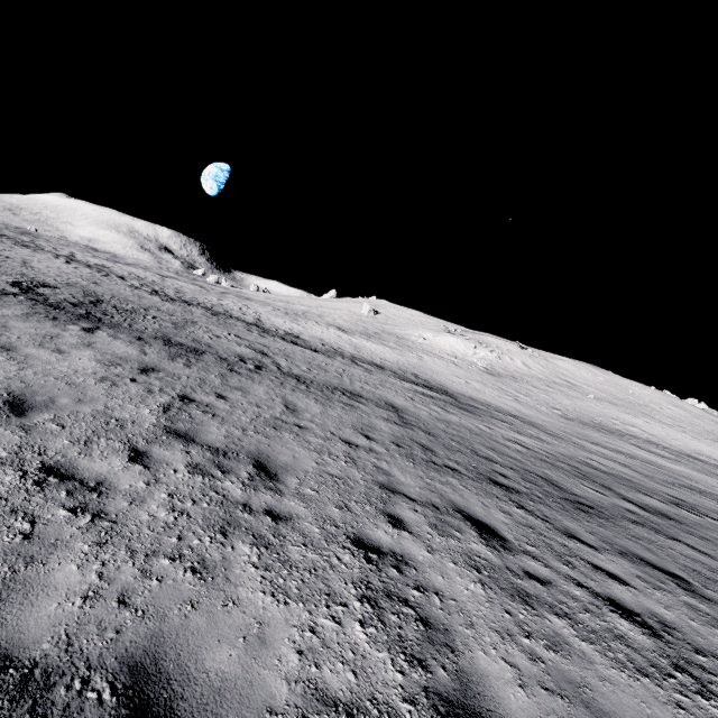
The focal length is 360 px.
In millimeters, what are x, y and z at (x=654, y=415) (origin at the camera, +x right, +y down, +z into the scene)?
(36669, 7028, 44531)

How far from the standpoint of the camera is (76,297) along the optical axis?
17312 millimetres

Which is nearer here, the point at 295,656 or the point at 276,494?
the point at 295,656

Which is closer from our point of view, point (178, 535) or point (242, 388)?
point (178, 535)

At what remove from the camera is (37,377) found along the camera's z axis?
7.15m

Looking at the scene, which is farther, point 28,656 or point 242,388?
point 242,388

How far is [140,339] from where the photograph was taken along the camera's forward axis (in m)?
13.0

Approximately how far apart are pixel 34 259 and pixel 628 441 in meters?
49.5

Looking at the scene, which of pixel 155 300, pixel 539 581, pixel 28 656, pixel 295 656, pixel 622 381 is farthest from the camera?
pixel 622 381

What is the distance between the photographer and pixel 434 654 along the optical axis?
3.58 m

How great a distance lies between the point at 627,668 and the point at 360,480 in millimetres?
4407

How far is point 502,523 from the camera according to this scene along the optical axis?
23.4 ft

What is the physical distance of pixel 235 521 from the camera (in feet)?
15.3

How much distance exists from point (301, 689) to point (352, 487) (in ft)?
12.6

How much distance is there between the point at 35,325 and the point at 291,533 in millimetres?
10951

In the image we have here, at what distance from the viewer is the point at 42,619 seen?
279cm

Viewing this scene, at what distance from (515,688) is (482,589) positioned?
138cm

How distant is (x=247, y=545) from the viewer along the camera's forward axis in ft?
14.1

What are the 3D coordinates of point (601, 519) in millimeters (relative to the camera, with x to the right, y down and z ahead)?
(6263, 4152, 9258)

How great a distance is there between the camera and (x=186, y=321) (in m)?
20.9

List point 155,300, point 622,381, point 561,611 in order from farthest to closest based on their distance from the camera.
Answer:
point 622,381
point 155,300
point 561,611

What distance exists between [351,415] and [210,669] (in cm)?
898

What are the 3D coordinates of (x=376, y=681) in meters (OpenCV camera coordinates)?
(0.15, 2.81, 3.12)
